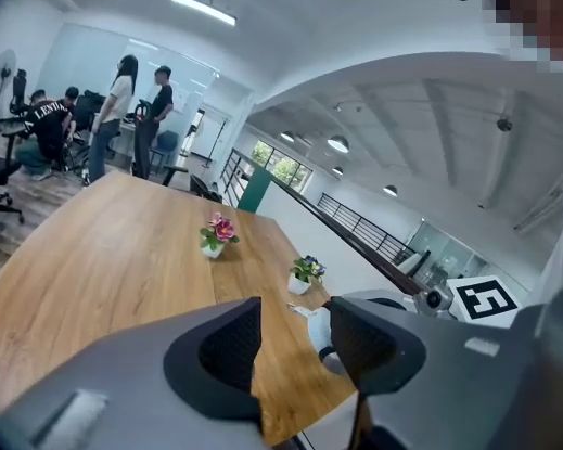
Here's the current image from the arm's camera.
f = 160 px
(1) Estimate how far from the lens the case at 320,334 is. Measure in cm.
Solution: 12.7 centimetres
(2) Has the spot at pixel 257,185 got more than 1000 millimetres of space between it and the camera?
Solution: yes
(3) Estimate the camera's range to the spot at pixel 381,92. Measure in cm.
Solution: 242.5 centimetres
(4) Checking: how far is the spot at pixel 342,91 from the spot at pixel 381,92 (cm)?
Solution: 94.2 centimetres
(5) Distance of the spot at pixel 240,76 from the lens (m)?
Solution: 2.689 metres
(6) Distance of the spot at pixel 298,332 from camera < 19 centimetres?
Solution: no
